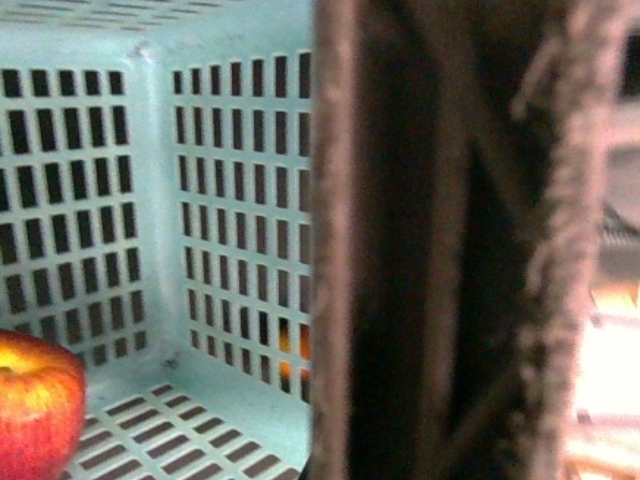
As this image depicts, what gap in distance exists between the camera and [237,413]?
0.319 meters

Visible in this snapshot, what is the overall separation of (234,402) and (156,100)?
17.3 centimetres

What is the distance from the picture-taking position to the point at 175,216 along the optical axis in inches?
13.40

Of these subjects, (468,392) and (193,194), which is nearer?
(468,392)

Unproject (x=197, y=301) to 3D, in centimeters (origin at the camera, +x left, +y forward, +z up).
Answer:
(7.2, 34.4, -3.6)

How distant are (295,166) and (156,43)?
0.331 ft

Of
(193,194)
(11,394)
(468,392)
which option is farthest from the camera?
(193,194)

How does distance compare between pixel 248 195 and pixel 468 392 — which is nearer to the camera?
pixel 468 392

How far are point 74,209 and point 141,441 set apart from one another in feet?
0.413

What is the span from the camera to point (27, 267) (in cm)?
30.0

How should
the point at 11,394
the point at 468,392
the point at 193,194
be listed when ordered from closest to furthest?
the point at 468,392
the point at 11,394
the point at 193,194

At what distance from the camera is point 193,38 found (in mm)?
289

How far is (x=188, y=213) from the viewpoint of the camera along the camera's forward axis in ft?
1.092

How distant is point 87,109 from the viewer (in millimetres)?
306

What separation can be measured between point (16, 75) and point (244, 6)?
0.114 m

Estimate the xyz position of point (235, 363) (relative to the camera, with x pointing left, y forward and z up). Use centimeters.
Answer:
(4.8, 33.0, -7.0)

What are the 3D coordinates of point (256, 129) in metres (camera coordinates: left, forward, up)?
(0.031, 0.288, 0.053)

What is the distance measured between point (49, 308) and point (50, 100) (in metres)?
0.107

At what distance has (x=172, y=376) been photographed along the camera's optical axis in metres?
0.360

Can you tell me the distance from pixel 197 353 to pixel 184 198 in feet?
0.303

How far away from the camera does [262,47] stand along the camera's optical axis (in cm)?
27.4

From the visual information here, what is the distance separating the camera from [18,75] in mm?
275
